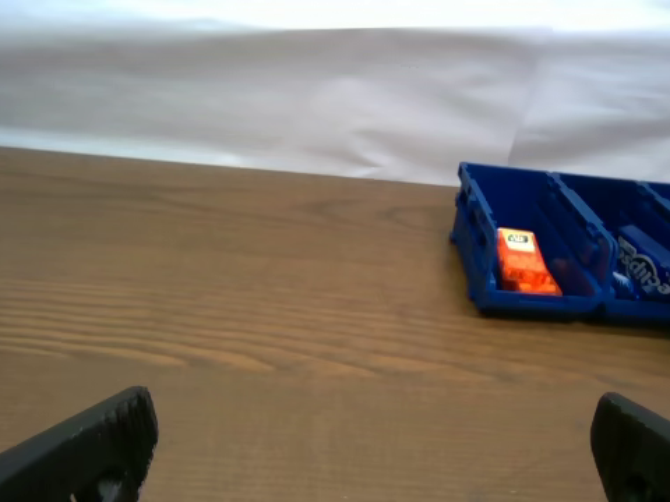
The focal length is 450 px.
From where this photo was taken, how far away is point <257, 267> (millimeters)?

Its depth is about 430 mm.

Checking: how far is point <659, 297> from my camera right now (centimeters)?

38.0 cm.

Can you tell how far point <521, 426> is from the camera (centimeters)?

I'd estimate 29.2 cm.

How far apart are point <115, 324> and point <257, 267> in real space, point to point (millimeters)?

It's about 128 mm.

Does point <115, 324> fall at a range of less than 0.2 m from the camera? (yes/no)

no

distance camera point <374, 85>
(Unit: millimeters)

Depth: 551 mm.

